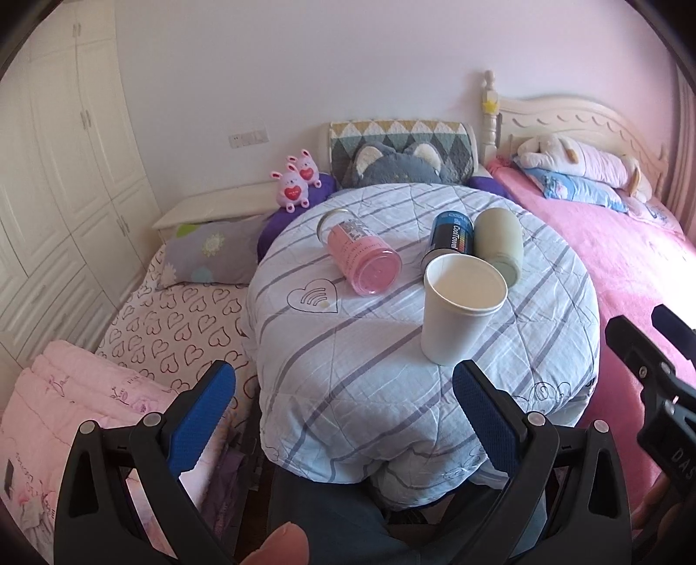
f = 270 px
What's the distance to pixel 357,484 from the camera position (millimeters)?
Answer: 324 millimeters
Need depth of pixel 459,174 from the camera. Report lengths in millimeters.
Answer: 1051 millimeters
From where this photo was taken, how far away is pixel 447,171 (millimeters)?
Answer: 1058 millimeters
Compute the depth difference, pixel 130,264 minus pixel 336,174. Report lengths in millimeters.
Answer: 287 millimeters
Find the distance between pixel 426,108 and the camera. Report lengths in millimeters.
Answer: 1080 millimeters
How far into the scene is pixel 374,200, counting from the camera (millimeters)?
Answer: 541 millimeters
